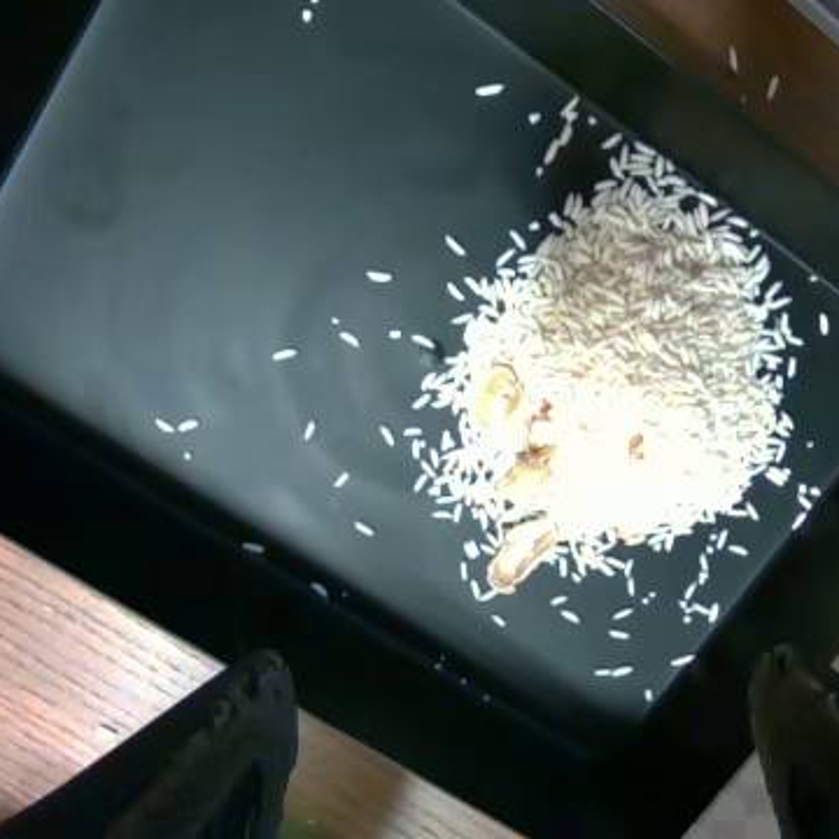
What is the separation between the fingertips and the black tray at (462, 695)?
Looks like 0.156 meters.

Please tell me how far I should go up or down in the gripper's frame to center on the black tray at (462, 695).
Move the gripper 0.113 meters down.

